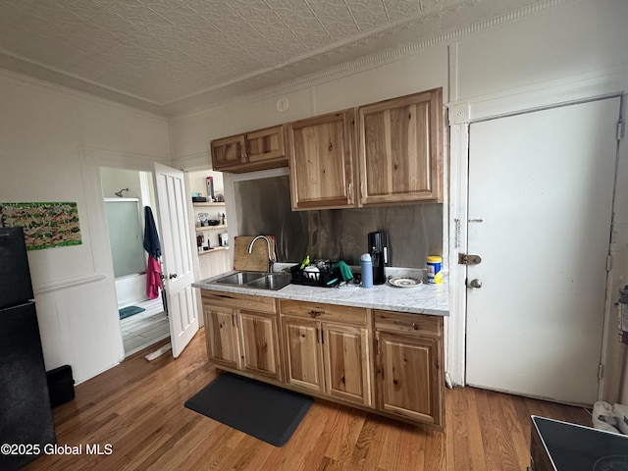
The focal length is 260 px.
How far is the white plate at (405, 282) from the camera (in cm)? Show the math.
Edges: (388, 282), (422, 282)
True size ≈ 26.9 cm
Size in the image = 422 - 388 = 34 px
Depth = focal length × true size / size in the image = 260 × 26.9 / 34 = 205.7 cm
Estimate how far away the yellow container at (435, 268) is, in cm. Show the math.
Edges: (433, 255), (434, 284)
True size ≈ 22.1 cm
Size in the image = √((434 - 433)² + (284 - 255)²) = 29 px
Depth = focal length × true size / size in the image = 260 × 22.1 / 29 = 198.1 cm
